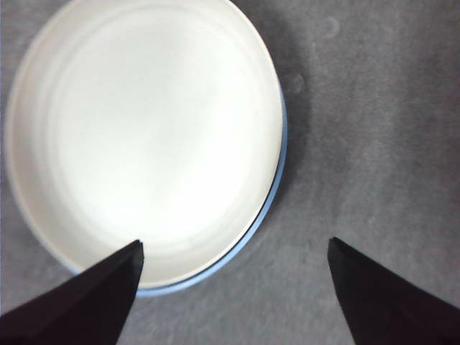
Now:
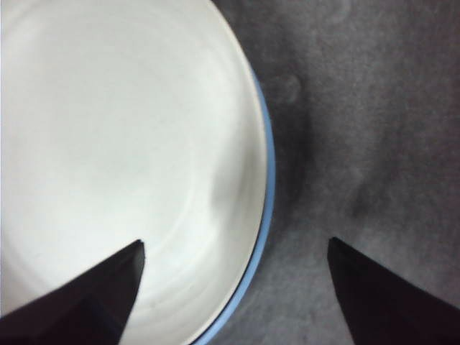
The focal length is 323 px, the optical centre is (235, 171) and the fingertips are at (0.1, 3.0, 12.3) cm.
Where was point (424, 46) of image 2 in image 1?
[389, 55]
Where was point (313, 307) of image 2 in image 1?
[311, 238]
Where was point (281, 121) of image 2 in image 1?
[289, 106]
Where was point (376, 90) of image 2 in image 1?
[356, 84]
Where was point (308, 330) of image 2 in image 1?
[307, 254]
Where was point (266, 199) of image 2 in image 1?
[279, 163]
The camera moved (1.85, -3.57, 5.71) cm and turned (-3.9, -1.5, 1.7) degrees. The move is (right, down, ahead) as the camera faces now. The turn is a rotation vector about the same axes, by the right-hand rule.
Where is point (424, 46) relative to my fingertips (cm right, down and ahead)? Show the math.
In image 1: (389, 55)
Lens distortion: small
Without the rotation = (389, 55) rotated by (3.9, 1.5, -1.7) degrees = (400, 23)
Parallax in x = 400 − 424 = -24 px
Pixels from centre = 400 − 235 = 165 px
Depth = (focal length × move right − pixels from centre × move ahead) ÷ parallax = (323 × 1.85 − 165 × 5.71) ÷ (-24) = (597.55 − 942.15) ÷ (-24) = -344.6 ÷ (-24) = 14.4 cm
Right of the camera = (x − centre x) × depth ÷ focal length = (424 − 235) × 14.4 ÷ 323 = 8.4 cm
Down from the camera = (y − centre y) × depth ÷ focal length = (46 − 171) × 14.4 ÷ 323 = -5.6 cm
Offset = (right, down, depth) − fingertips = (8.4, -5.6, 14.4) − (0.1, 3.0, 12.3) = (8.3, -8.6, 2.1) cm
If I closed now, would that point be between the fingertips? no
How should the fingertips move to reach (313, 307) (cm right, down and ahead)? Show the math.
In image 1: (311, 238)
Lens distortion: small
Without the rotation = (311, 238) rotated by (3.9, 1.5, -1.7) degrees = (321, 213)
Parallax in y = 213 − 307 = -94 px
Pixels from centre = 213 − 171 = 42 px
Depth = (focal length × move down − pixels from centre × move ahead) ÷ parallax = (323 × (-3.57) − 42 × 5.71) ÷ (-94) = (-1153.11 − 239.82) ÷ (-94) = -1392.93 ÷ (-94) = 14.8 cm
Right of the camera = (x − centre x) × depth ÷ focal length = (313 − 235) × 14.8 ÷ 323 = 3.6 cm
Down from the camera = (y − centre y) × depth ÷ focal length = (307 − 171) × 14.8 ÷ 323 = 6.2 cm
Offset = (right, down, depth) − fingertips = (3.6, 6.2, 14.8) − (0.1, 3.0, 12.3) = (3.5, 3.2, 2.5) cm
If I closed now, would that point be between the fingertips? no
